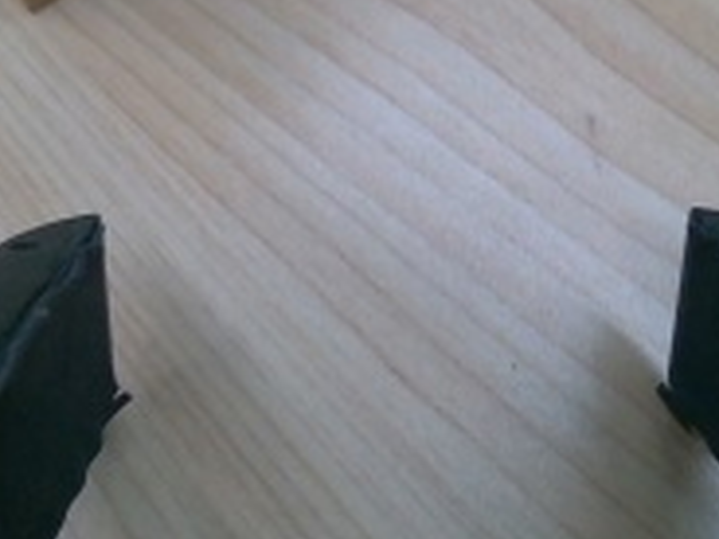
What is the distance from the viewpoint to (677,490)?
104 millimetres

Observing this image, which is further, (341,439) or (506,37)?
(506,37)

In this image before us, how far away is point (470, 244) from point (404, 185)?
1.3 centimetres

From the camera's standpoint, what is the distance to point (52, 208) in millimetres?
117

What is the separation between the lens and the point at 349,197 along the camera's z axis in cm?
11.9

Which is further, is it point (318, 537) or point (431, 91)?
point (431, 91)

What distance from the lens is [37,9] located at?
131 millimetres

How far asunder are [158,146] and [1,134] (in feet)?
0.08

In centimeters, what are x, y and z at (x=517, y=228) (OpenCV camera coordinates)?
(2.2, -0.6, 11.8)

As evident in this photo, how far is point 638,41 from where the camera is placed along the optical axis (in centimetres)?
13.2

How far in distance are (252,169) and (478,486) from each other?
0.172 ft

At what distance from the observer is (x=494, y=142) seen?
124mm

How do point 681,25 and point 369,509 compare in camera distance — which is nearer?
point 369,509

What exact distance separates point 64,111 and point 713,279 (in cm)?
9.1

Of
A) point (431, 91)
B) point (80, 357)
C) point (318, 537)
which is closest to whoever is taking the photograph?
point (80, 357)

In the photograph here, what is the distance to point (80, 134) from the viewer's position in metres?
0.12

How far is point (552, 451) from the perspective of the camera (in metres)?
0.11

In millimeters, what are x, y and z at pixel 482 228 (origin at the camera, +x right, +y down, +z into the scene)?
(17, -6, 118)

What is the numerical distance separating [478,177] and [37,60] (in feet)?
0.23

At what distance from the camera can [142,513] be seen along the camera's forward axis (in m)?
0.10

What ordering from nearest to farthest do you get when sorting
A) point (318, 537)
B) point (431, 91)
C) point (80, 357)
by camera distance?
point (80, 357) < point (318, 537) < point (431, 91)

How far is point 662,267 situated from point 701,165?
18 mm

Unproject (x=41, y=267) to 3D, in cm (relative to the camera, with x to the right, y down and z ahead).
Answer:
(-2.9, 0.0, 7.6)
